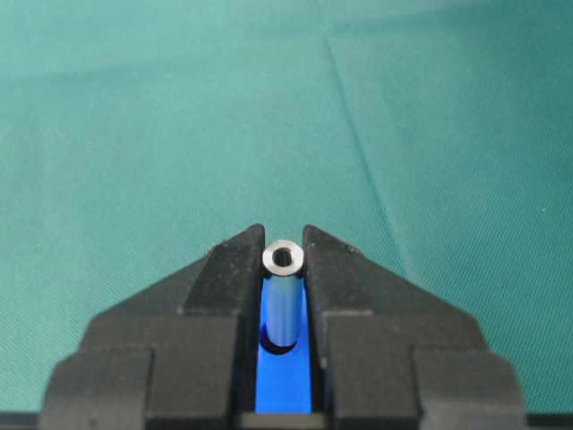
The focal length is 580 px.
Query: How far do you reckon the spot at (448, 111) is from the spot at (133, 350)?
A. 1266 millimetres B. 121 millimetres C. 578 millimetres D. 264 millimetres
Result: D
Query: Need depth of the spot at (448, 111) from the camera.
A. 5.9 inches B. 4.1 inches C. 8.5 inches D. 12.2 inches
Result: D
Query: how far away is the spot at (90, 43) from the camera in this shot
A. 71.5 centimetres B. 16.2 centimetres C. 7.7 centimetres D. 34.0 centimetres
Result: D
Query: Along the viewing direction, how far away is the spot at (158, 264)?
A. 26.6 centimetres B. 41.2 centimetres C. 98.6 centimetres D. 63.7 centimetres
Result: A
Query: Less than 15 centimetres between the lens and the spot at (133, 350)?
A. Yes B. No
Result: A
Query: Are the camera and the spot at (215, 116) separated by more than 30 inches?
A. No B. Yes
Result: A
